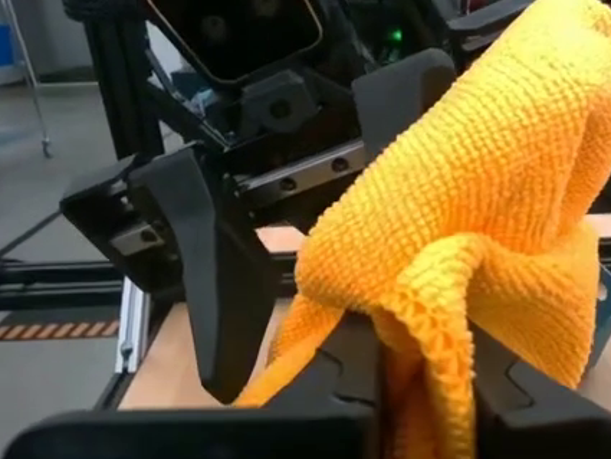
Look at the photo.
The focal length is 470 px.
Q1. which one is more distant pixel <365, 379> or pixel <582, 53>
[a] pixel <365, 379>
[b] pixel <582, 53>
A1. b

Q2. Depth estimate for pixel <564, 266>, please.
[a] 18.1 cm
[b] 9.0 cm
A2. b

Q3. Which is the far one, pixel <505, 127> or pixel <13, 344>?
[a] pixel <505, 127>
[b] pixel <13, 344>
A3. b

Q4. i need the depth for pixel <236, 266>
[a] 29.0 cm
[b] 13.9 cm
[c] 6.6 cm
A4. b

